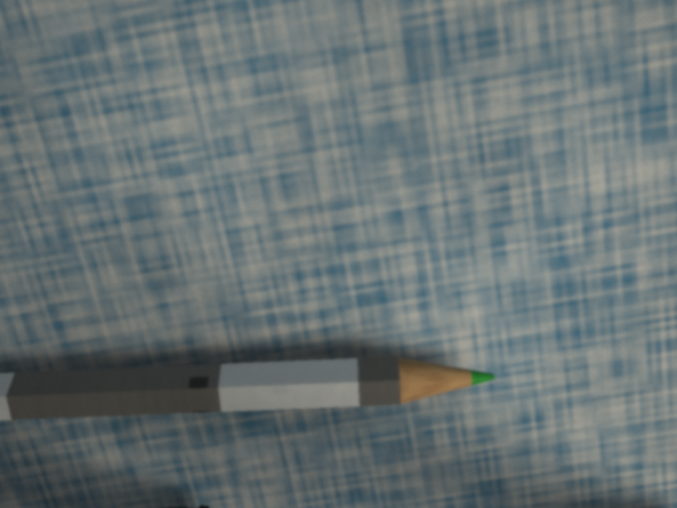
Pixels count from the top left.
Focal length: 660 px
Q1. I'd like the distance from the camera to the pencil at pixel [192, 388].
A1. 11.5 cm

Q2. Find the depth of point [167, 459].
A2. 13.0 cm

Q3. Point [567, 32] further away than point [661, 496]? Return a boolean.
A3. false

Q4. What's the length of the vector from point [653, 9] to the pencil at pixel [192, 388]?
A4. 9.7 cm

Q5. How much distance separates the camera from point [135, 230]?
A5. 11.5 cm

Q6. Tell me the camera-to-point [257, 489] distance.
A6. 13.2 cm

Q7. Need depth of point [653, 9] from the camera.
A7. 10.2 cm

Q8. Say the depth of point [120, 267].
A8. 11.7 cm

